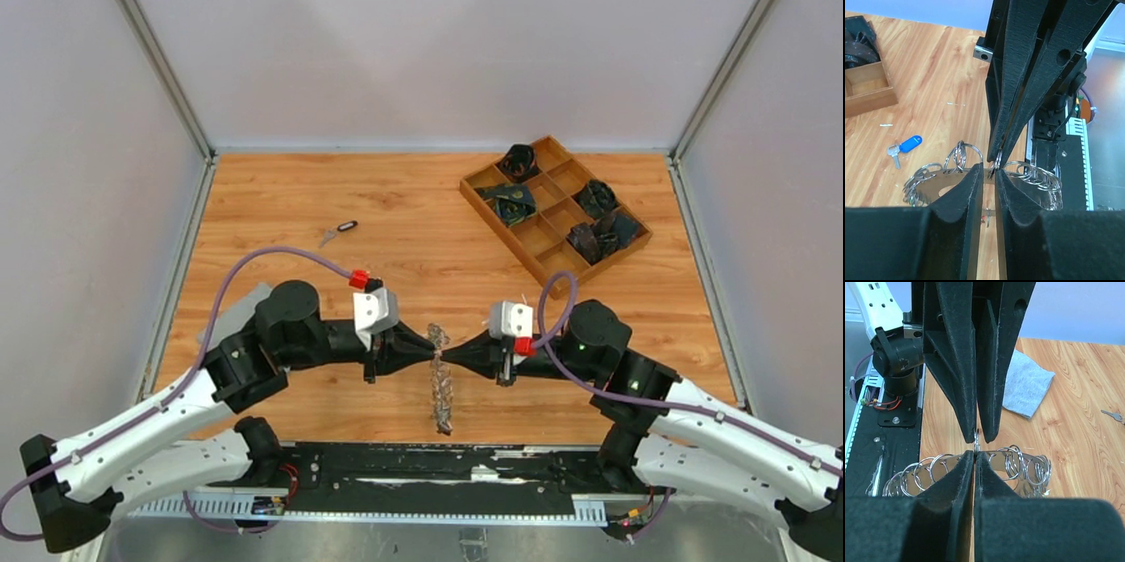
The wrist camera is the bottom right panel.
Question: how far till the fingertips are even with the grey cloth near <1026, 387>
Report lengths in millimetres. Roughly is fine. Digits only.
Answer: 341

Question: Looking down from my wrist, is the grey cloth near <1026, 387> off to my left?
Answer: No

